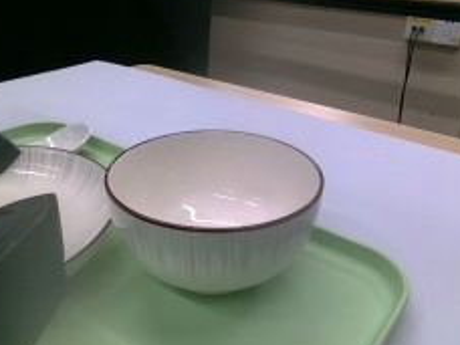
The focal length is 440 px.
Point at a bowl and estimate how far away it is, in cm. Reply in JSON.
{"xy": [212, 192], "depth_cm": 28.9}
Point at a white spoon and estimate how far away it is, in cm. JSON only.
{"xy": [67, 138], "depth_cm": 39.4}
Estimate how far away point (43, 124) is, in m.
0.431
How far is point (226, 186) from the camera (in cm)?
28.8
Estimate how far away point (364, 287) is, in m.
0.255
